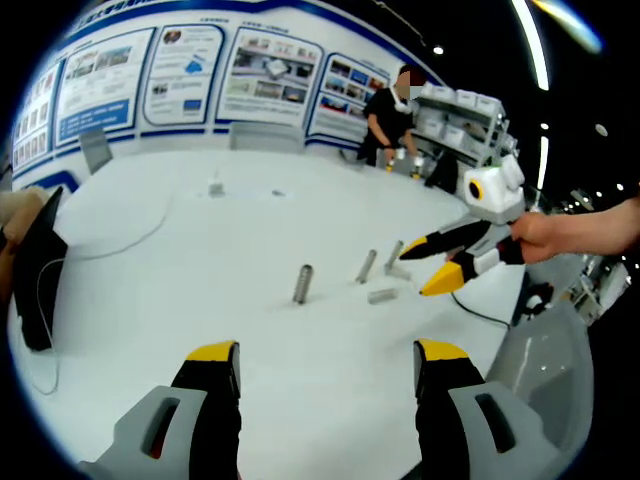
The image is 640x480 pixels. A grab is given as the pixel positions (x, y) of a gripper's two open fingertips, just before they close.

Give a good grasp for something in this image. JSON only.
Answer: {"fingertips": [[293, 270], [314, 303]]}

